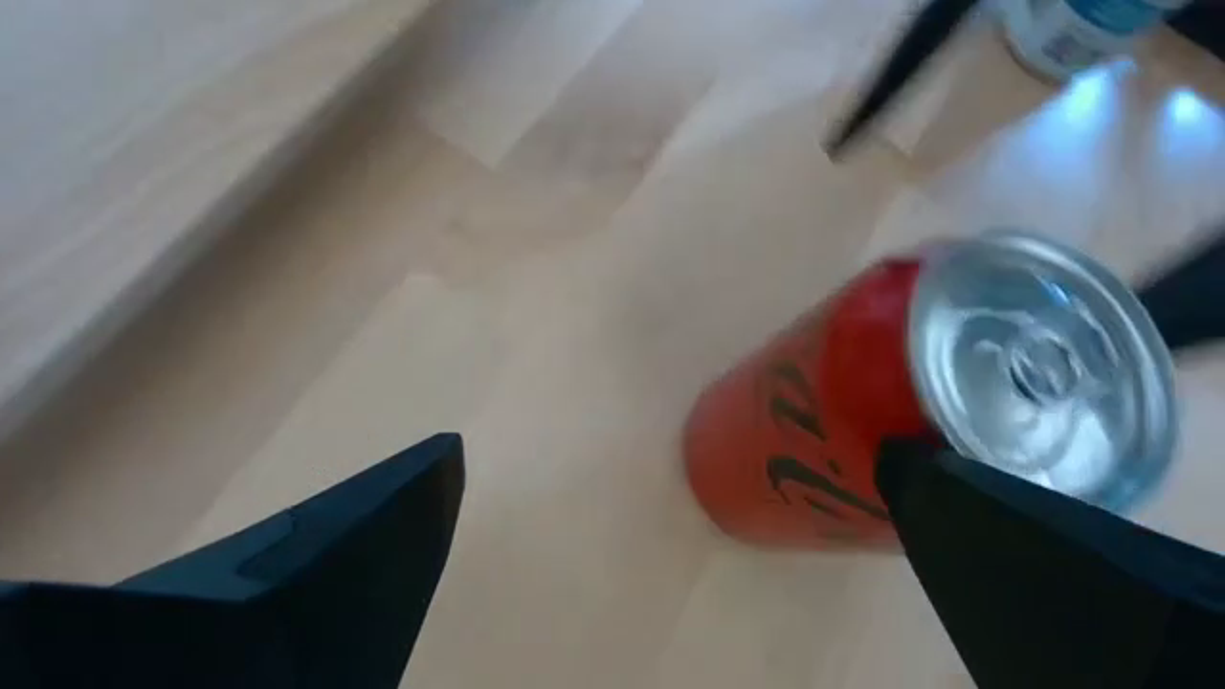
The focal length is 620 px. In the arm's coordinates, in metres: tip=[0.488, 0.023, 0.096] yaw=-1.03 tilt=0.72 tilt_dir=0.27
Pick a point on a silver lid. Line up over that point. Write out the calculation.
Silver lid: at (1040, 355)
Spot straight below the gripper: (580, 510)
Offset right in the image ≈ 0.065 m
Offset up in the image ≈ 0.018 m
Image right, in the arm's axes = (cos(yaw), sin(yaw)) = (cos(-1.03), sin(-1.03)) = (0.515, -0.857)
Image up, in the arm's axes = (-sin(yaw), cos(yaw)) = (0.857, 0.515)
Move = offset right × image right + offset up × image up = 0.065 × (0.515, -0.857) + 0.018 × (0.857, 0.515) = (0.049, -0.046) m
Target = tip + move = (0.488, 0.023) + (0.049, -0.046) = (0.537, -0.023) m
Length of the move = √(0.049² + (-0.046)²) = 0.067 m
Lined up to begin with (within 0.02 m)? 0.067 ≥ 0.02, so no
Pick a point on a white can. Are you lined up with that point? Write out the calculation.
White can: at (1065, 31)
Spot straight below the gripper: (580, 510)
Offset right in the image ≈ 0.225 m
Offset up in the image ≈ 0.224 m
Image right, in the arm's axes = (cos(yaw), sin(yaw)) = (cos(-1.03), sin(-1.03)) = (0.515, -0.857)
Image up, in the arm's axes = (-sin(yaw), cos(yaw)) = (0.857, 0.515)
Move = offset right × image right + offset up × image up = 0.225 × (0.515, -0.857) + 0.224 × (0.857, 0.515) = (0.308, -0.077) m
Target = tip + move = (0.488, 0.023) + (0.308, -0.077) = (0.796, -0.054) m
Length of the move = √(0.308² + (-0.077)²) = 0.317 m
Lined up (within 0.02 m)? 0.317 ≥ 0.02, so no
